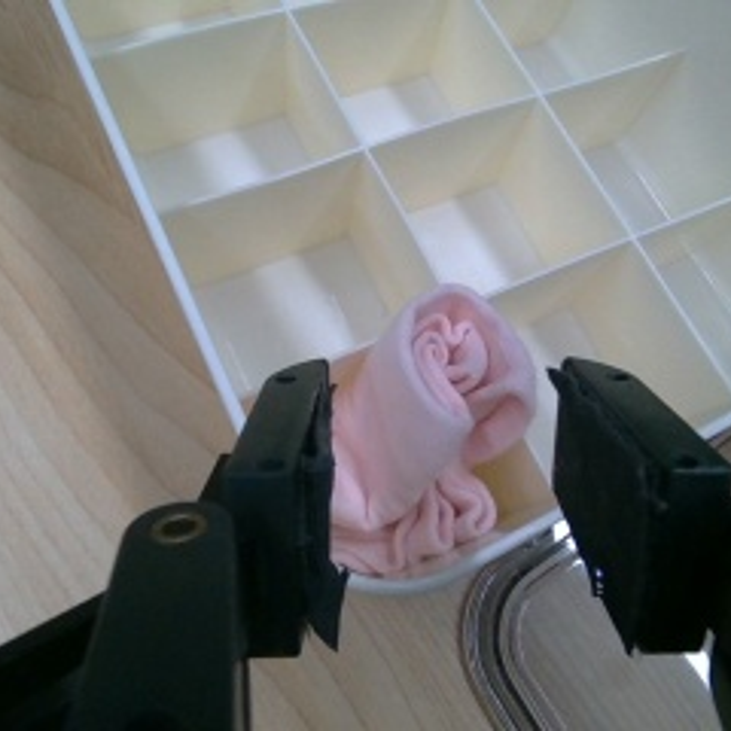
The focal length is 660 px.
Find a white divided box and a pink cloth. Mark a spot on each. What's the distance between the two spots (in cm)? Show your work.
White divided box: pixel (418, 138), depth ≈ 20.6 cm
Pink cloth: pixel (430, 412), depth ≈ 15.1 cm
Offset across the image ≈ 8.1 cm
Depth offset = 20.6 - 15.1 = 5.5 cm
Distance = √(offset across the image² + depth offset²) = √(8.1² + 5.5²) = 9.8 cm
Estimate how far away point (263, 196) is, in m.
0.193
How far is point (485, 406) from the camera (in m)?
0.166
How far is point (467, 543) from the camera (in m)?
0.169
